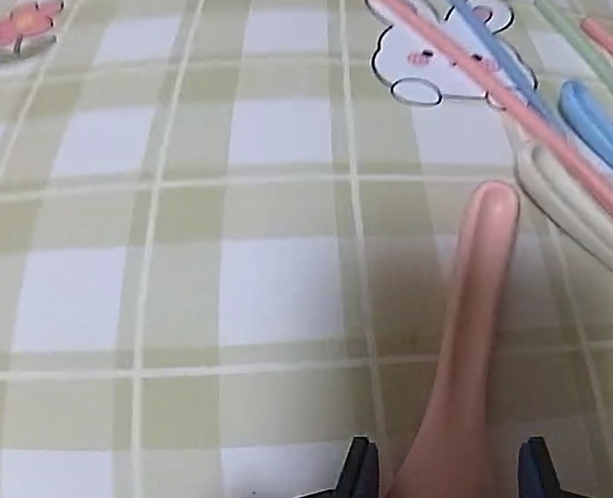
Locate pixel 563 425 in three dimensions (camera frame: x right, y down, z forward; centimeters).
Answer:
(7.1, 5.0, 13.7)

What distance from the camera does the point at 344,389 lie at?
14.4 cm

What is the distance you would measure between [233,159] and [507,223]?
0.094 m

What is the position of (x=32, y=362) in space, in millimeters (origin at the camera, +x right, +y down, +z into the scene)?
(-83, 30, 147)

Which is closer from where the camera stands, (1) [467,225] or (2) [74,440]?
(2) [74,440]

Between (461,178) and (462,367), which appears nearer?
(462,367)

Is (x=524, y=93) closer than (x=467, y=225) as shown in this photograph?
No

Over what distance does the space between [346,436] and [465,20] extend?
19.9cm

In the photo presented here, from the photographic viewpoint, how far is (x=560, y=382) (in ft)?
0.472

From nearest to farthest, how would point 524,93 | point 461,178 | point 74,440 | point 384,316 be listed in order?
point 74,440, point 384,316, point 461,178, point 524,93

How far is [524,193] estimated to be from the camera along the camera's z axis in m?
0.182

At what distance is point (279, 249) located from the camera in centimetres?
16.7

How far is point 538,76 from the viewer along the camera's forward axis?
219 mm

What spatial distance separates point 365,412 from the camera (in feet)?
0.460

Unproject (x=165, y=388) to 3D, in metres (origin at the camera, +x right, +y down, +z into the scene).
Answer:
(-0.040, 0.036, 0.144)

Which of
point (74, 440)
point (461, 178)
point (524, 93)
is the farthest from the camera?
point (524, 93)

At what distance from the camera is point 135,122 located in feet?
0.645

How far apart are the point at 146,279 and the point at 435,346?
87 mm

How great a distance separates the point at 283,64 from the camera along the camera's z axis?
214 millimetres

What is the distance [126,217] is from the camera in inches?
6.83

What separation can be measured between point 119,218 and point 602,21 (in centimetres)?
26.0

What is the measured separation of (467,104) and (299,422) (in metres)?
0.138
